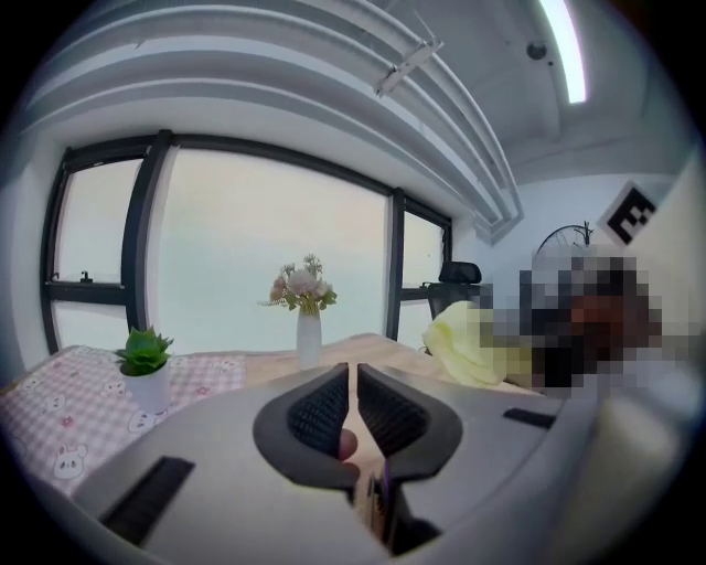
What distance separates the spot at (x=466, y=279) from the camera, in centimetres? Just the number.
117.3
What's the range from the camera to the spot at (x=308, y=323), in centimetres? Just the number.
43.5
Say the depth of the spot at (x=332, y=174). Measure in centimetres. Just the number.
106.2
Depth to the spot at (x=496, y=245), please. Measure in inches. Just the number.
81.1
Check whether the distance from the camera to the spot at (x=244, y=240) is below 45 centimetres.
no
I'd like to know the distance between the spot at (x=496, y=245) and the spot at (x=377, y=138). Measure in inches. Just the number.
95.7
